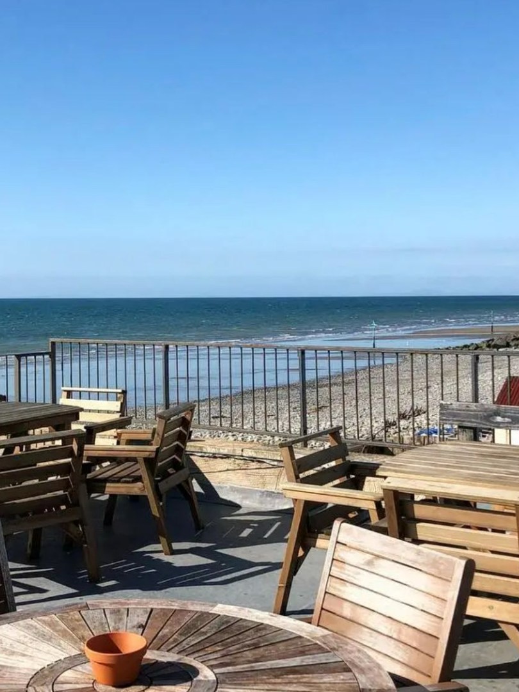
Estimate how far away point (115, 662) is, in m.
1.957
